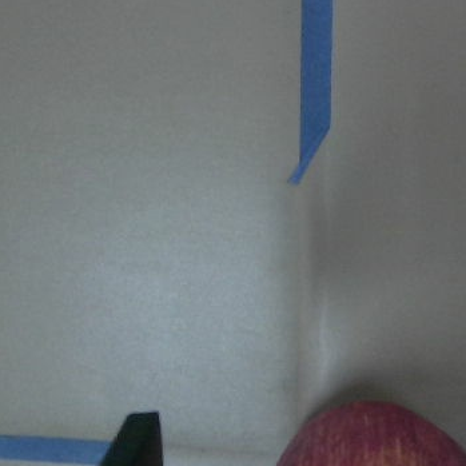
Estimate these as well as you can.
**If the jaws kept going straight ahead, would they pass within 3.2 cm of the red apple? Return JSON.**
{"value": true}

